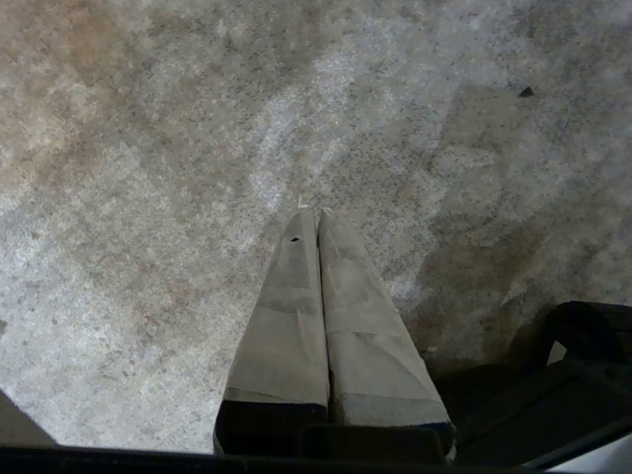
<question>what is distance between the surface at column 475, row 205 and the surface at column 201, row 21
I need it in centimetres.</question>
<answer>In the real scene, the surface at column 475, row 205 and the surface at column 201, row 21 are separated by 35 cm, point to point.</answer>
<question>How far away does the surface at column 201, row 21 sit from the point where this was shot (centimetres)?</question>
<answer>The distance between the lens and the surface at column 201, row 21 is 43 cm.</answer>
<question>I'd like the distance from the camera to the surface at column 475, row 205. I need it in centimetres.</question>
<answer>Relative to the camera, the surface at column 475, row 205 sits at a depth of 49 cm.</answer>
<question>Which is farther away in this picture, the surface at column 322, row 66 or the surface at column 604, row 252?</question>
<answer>Looking at the surface at column 322, row 66 and the surface at column 604, row 252, the one further back is the surface at column 604, row 252.</answer>
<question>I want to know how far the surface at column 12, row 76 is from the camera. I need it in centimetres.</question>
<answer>The range from the camera to the surface at column 12, row 76 is 43 cm.</answer>
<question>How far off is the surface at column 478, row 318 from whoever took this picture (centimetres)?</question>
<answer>The distance from the camera to the surface at column 478, row 318 is 53 cm.</answer>
